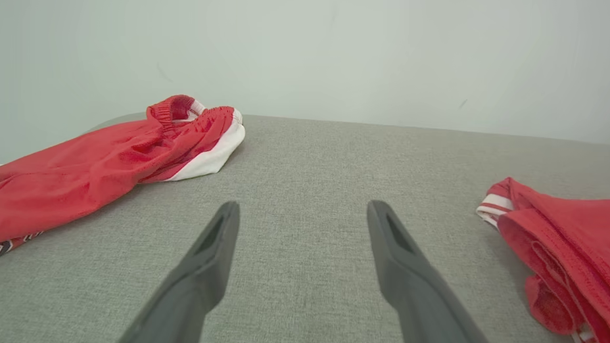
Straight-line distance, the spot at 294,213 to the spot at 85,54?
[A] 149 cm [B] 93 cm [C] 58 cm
C
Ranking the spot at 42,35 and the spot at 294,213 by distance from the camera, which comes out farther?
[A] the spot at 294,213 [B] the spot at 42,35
B
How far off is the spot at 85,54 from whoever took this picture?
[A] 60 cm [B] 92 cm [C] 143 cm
A
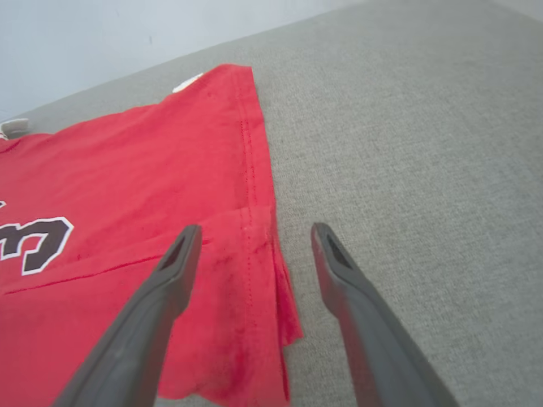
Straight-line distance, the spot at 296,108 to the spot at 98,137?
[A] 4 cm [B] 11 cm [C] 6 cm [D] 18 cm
D
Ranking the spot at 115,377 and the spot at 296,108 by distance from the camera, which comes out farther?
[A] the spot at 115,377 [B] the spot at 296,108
B
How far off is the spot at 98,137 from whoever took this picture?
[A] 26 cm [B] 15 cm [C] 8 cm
A
